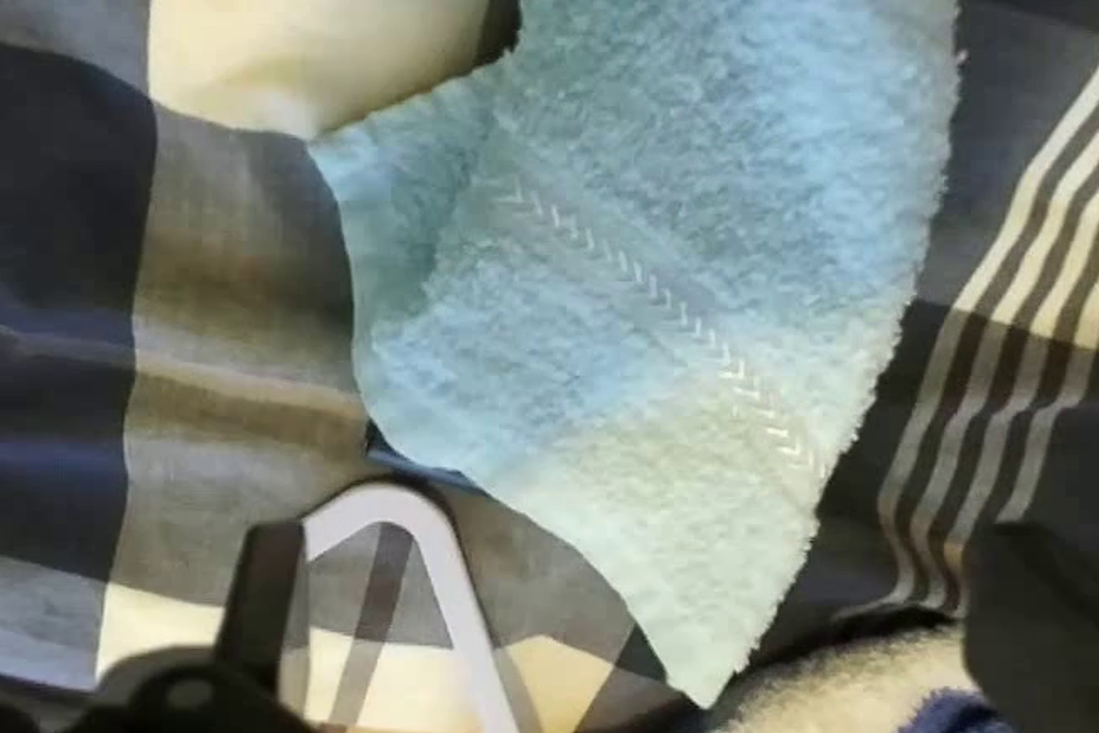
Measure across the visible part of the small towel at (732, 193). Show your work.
Actual span ≈ 10.8 cm
Edges: (460, 77), (919, 274)
Apparent span = √((919 − 460)² + (274 − 77)²) = 499 px
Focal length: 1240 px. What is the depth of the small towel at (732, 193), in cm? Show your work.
Depth = focal length × actual span ÷ apparent span = 1240 × 10.8 ÷ 499 = 26.8 cm
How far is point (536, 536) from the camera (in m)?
0.343
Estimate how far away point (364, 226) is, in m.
0.299
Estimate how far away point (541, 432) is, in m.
0.290
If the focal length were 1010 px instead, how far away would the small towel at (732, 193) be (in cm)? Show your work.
Depth = focal length × actual span ÷ apparent span = 1010 × 10.8 ÷ 499 = 21.9 cm
